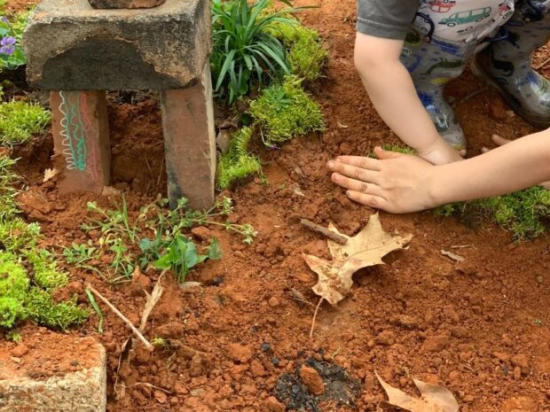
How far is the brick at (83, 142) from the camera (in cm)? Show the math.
Opposite edges: (78, 91), (84, 193)
Real size ≈ 31.4 cm
Size in the image = √((84 − 78)² + (193 − 91)²) = 102 px
Focal length ≈ 840 px
Distance from the camera = focal length × real size / size in the image = 840 × 31.4 / 102 = 258.6 cm
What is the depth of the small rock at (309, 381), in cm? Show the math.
Opposite edges: (300, 367), (323, 392)
Real size ≈ 9.1 cm
Size in the image = √((323 − 300)² + (392 − 367)²) = 34 px
Distance from the camera = focal length × real size / size in the image = 840 × 9.1 / 34 = 224.8 cm
